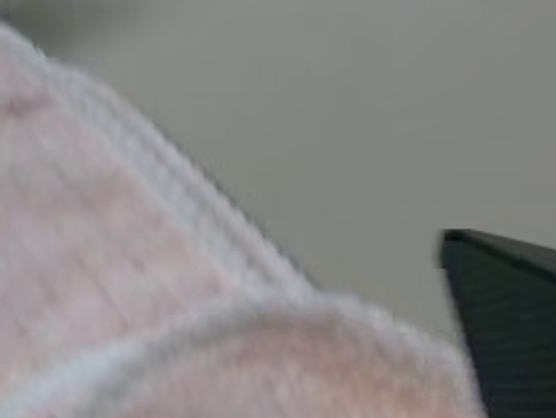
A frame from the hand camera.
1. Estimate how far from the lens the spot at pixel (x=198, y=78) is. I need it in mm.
The spot at pixel (x=198, y=78) sits about 261 millimetres away.
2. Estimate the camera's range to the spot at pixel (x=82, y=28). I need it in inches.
It's about 12 inches away.
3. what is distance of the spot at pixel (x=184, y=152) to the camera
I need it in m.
I'd say 0.24 metres.
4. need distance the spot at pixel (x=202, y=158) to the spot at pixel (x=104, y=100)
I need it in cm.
roughly 4 centimetres
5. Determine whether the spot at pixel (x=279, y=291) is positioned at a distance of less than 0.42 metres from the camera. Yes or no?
yes
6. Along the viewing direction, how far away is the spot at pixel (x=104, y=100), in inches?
Close to 10 inches.
